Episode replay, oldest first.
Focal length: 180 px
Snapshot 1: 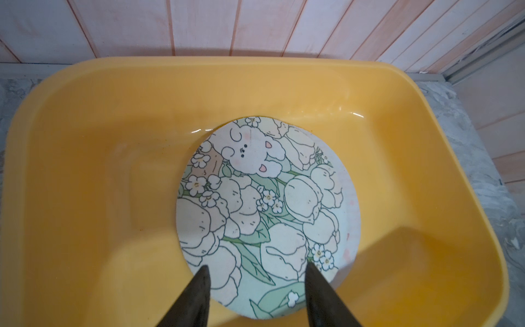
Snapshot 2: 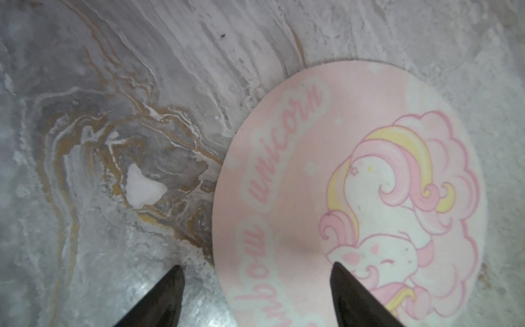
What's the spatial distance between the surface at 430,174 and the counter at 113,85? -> 186 millimeters
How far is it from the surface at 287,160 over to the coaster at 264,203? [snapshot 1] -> 53 millimeters
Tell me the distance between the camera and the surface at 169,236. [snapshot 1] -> 155 millimeters
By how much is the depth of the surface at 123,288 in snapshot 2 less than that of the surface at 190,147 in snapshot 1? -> 91 millimeters
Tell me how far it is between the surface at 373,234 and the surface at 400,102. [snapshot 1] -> 156 millimeters
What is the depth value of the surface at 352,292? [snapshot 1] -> 191 millimeters
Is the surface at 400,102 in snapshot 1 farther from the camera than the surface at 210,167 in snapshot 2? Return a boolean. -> True
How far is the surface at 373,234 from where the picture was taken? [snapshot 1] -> 220 millimeters
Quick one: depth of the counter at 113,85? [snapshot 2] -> 89 millimeters
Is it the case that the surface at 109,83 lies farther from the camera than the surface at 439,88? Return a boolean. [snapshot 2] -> False
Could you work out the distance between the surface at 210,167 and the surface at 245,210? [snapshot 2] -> 29 millimeters
